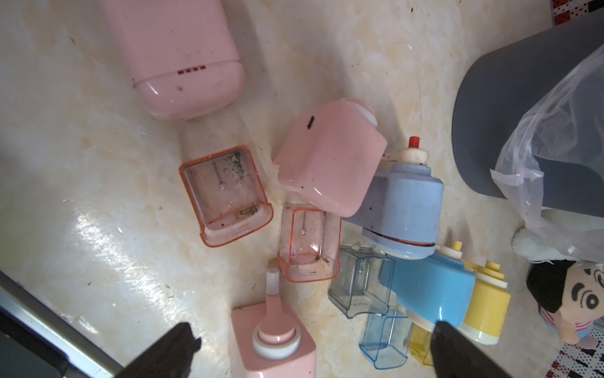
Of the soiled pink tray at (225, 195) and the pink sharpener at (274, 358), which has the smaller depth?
pink sharpener
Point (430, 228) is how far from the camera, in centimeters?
19.4
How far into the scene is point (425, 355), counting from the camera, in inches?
12.3
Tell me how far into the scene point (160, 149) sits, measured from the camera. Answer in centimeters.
19.1
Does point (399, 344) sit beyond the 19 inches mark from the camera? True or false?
False.
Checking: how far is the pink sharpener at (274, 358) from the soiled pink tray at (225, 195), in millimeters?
122
